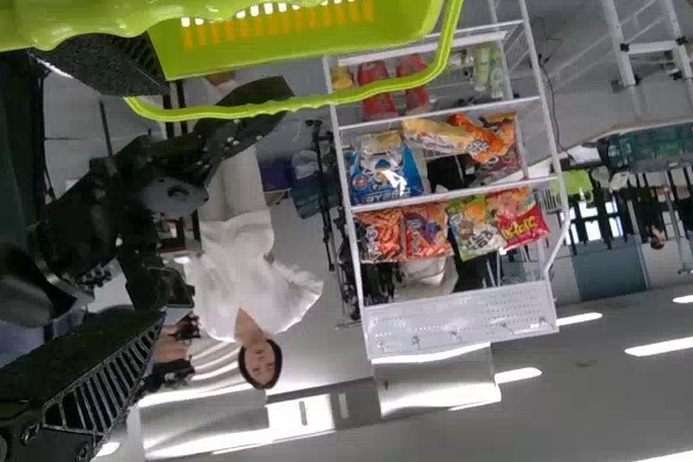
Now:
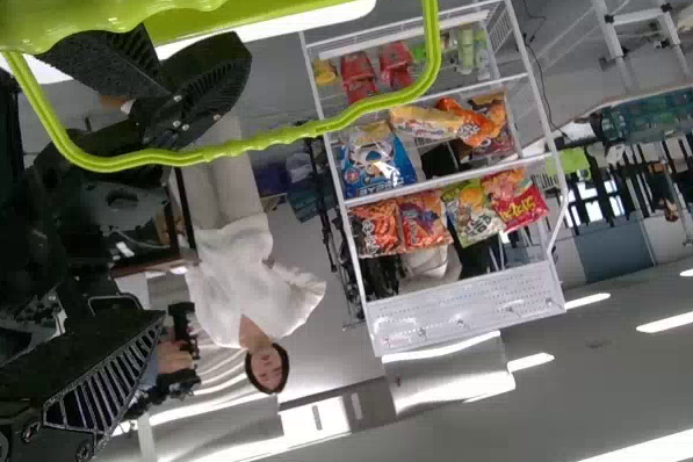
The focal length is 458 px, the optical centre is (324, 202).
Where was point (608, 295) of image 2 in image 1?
[600, 315]
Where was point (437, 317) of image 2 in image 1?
[431, 327]
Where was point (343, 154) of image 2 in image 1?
[353, 160]
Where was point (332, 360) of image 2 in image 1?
[322, 358]
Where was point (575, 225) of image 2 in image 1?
[573, 243]
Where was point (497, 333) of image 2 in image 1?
[487, 344]
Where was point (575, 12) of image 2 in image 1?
[591, 35]
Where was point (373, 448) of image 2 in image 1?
[355, 448]
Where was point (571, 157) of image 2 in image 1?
[575, 177]
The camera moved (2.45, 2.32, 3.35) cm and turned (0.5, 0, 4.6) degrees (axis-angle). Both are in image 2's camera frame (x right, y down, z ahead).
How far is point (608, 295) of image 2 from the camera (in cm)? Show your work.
Match in image 1: (600, 315)
Lens distortion: small
Corrected for the turn = (600, 315) rotated by (-0.5, 0, -4.6) degrees = (609, 297)
Shift in y = 297 - 295 = 2 px, too small to triangulate
Estimated depth: about 729.7 cm
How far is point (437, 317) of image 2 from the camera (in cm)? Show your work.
Match in image 1: (431, 327)
Lens distortion: small
Corrected for the turn = (431, 327) rotated by (-0.5, 0, -4.6) degrees = (441, 322)
Shift in y = 322 - 317 = 5 px, too small to triangulate
Estimated depth: about 161.6 cm
